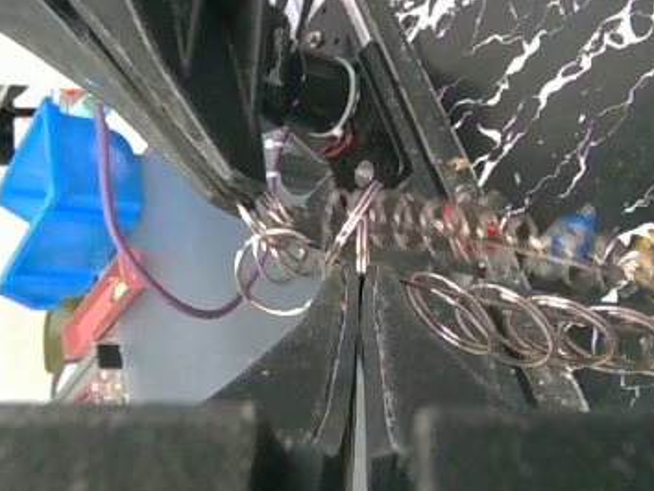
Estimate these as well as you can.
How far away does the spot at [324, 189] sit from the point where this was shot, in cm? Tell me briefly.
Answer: The estimated depth of the spot at [324, 189] from the camera is 59.1 cm.
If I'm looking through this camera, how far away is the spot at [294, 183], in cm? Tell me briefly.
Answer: The spot at [294, 183] sits 62.4 cm from the camera.
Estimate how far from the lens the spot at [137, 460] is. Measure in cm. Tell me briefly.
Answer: The spot at [137, 460] appears at a camera distance of 3.3 cm.
